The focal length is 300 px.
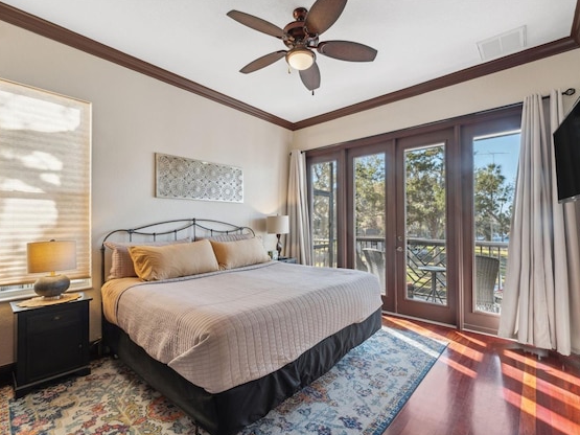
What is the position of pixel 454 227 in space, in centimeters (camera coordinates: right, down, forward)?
(193, 12, 338)

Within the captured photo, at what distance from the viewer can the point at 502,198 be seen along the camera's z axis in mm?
3099

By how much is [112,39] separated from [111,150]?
1.03 metres

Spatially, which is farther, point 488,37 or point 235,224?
point 235,224

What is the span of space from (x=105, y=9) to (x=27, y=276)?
2.28 meters

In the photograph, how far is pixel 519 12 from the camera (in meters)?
2.32

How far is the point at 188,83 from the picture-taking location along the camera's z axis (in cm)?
363

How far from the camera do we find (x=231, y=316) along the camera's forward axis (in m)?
1.67

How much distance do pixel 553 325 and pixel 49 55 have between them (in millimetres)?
5113

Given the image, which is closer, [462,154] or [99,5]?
[99,5]

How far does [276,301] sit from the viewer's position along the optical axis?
6.40 ft

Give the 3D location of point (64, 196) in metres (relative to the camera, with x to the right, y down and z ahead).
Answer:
(-2.04, -0.19, 2.76)

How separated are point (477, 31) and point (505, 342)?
3016mm

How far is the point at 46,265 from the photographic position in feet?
7.43

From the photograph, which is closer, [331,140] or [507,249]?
[507,249]

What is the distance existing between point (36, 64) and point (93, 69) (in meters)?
0.43

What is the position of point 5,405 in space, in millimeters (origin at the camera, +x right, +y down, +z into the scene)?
(-1937, 1283, 2105)

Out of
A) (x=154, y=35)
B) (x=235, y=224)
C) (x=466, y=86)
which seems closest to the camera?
(x=154, y=35)

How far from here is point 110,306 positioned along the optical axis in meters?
2.54

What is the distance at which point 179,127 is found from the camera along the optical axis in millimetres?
3609

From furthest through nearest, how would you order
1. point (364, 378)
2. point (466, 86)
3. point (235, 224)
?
point (235, 224), point (466, 86), point (364, 378)

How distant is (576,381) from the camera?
221 centimetres

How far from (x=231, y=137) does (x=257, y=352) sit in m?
3.20
